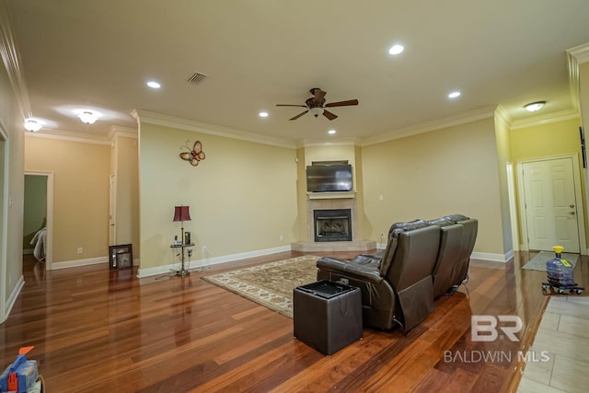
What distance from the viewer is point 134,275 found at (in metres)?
4.80

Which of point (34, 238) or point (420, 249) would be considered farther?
point (34, 238)

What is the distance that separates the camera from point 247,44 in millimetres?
2926

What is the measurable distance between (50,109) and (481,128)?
7.91 meters

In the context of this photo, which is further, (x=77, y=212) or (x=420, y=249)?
(x=77, y=212)

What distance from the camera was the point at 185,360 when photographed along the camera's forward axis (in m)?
2.07

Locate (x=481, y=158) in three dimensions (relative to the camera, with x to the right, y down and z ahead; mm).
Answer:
(3667, -739, 5207)

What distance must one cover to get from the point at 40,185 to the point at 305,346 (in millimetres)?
9953

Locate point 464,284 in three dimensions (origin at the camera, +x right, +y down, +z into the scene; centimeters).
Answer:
(238, 124, 372)

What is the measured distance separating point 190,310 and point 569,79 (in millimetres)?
6170

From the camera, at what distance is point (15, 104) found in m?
3.63

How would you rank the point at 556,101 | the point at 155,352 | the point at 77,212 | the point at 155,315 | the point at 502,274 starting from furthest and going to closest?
the point at 77,212 > the point at 556,101 > the point at 502,274 > the point at 155,315 > the point at 155,352

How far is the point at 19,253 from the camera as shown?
4.20 m

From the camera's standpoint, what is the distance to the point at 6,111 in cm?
307

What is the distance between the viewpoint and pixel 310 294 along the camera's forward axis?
220cm

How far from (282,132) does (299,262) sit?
121 inches

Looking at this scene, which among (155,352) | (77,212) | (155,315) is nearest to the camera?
(155,352)

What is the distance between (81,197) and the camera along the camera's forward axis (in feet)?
19.8

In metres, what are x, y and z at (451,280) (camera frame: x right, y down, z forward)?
(1.90, 1.01, 3.21)

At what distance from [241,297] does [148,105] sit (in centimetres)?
353

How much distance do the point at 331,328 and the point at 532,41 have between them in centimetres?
380

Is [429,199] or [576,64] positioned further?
[429,199]

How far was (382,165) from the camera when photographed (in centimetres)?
686
